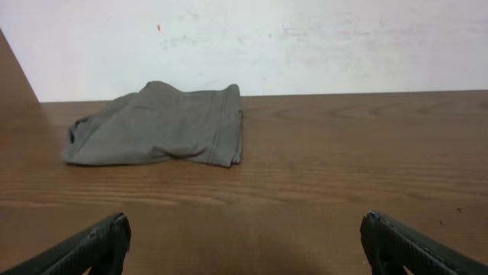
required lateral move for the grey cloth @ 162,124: left
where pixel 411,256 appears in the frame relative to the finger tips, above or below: below
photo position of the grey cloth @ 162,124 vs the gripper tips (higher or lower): higher
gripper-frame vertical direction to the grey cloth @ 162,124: down
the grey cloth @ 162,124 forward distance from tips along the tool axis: 33.4 centimetres
